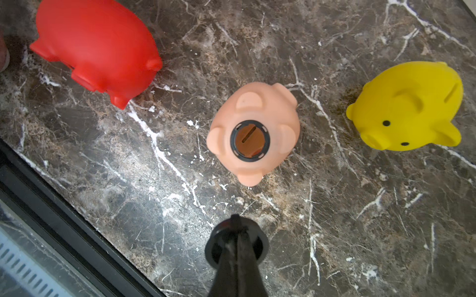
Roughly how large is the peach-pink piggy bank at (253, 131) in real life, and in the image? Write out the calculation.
Real size ≈ 11.1 cm
Edges: (221, 162), (292, 94)
Size in the image = sqrt((292 - 221)^2 + (162 - 94)^2) = 98 px
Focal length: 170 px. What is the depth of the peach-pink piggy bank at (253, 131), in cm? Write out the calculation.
Depth = focal length * real size / size in the image = 170 * 11.1 / 98 = 19.3 cm
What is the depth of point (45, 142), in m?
0.258
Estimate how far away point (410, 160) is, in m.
0.297
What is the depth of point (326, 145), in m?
0.286
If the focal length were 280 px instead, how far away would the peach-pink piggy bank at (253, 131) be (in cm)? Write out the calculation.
Depth = focal length * real size / size in the image = 280 * 11.1 / 98 = 31.7 cm
